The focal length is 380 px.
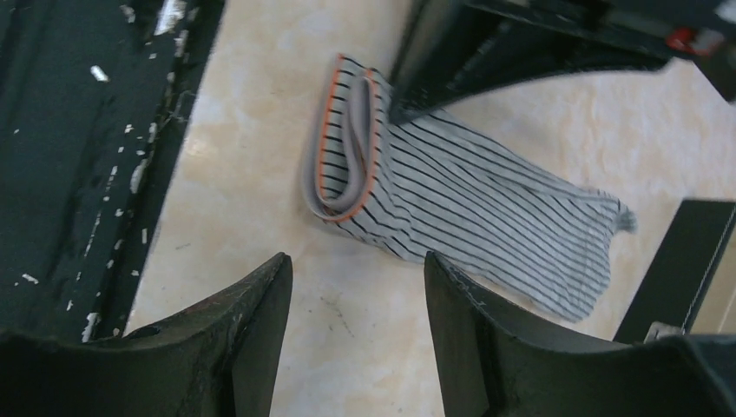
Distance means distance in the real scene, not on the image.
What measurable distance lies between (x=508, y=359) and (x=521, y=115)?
23.2 centimetres

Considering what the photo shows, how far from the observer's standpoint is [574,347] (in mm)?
63

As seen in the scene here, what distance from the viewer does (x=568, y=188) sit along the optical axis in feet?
0.887

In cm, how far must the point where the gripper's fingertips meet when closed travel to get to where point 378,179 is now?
4.3

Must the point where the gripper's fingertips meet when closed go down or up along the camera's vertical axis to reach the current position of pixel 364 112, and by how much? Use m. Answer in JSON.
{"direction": "up", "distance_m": 0.065}

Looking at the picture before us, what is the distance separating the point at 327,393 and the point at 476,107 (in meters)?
0.191

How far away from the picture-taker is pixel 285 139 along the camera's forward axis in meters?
0.178

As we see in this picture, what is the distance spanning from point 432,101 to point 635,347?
6.08 inches

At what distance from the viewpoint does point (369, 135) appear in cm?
16.9

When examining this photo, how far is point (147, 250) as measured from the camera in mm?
154

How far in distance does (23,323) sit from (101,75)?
0.095 metres

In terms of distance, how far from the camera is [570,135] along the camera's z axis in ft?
0.960

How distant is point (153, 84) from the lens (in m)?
0.148

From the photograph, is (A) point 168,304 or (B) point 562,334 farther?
(A) point 168,304

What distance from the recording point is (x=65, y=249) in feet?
0.453

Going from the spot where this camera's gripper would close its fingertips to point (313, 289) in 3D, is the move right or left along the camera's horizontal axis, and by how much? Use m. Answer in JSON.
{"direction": "left", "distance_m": 0.024}

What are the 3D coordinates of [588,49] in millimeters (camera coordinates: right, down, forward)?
(87, -63, 146)

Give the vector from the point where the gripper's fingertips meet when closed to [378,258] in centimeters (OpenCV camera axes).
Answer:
(1.0, 0.6, 6.2)

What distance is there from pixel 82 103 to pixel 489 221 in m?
0.211

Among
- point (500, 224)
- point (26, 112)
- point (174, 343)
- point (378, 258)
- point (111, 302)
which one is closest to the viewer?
point (174, 343)

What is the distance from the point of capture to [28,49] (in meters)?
0.127

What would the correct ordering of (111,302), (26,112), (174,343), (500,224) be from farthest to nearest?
(500,224) > (111,302) > (26,112) > (174,343)

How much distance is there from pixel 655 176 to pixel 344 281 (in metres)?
0.351

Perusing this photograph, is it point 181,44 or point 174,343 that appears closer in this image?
point 174,343

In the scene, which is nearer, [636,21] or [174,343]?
[174,343]

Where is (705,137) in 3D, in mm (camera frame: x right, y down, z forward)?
(384, -83, 422)

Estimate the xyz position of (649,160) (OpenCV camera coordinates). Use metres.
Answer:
(0.274, -0.049, 0.362)
